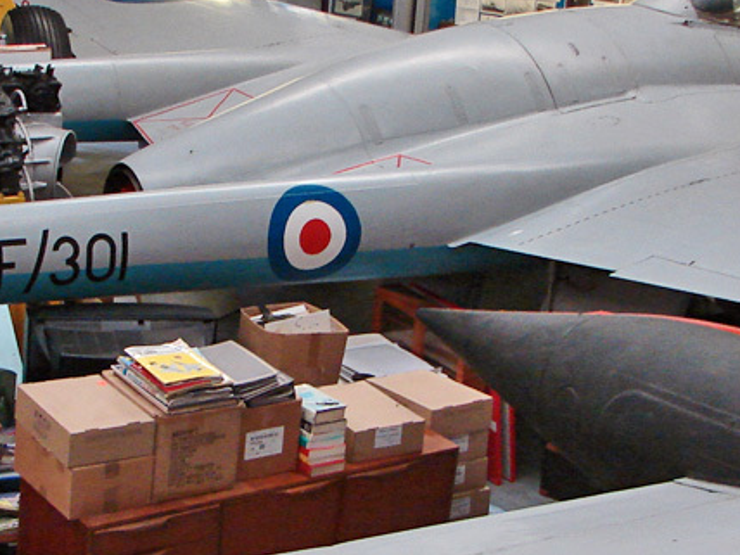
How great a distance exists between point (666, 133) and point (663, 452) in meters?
3.38

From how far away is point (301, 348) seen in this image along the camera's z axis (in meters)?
6.22

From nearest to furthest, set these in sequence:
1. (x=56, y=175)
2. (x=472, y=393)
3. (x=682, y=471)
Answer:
1. (x=682, y=471)
2. (x=472, y=393)
3. (x=56, y=175)

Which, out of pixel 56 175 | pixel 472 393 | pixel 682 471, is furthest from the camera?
pixel 56 175

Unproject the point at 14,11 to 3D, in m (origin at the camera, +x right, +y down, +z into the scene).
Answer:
(-2.36, -1.77, 9.96)

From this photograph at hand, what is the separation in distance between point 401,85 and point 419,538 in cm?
421

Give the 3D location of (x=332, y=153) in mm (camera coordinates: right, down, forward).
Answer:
(-183, -610, 7455)

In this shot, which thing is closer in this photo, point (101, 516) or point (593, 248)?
point (101, 516)

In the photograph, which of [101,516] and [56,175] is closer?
[101,516]

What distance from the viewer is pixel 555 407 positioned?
5.13 meters

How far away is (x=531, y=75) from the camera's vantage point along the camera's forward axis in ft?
26.0

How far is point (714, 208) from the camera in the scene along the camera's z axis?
7.28 meters

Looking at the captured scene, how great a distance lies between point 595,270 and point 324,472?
2.43 m

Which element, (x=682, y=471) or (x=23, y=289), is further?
(x=23, y=289)

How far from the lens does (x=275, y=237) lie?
6.78m

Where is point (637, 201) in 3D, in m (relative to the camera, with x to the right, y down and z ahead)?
(1.28, -0.37, 7.43)

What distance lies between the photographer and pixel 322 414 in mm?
5387

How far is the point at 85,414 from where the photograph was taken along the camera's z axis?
4985mm

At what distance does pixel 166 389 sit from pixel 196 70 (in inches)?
171

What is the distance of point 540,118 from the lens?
776 centimetres

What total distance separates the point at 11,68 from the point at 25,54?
624 mm

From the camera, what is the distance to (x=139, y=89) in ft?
28.9

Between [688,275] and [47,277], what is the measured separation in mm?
2764
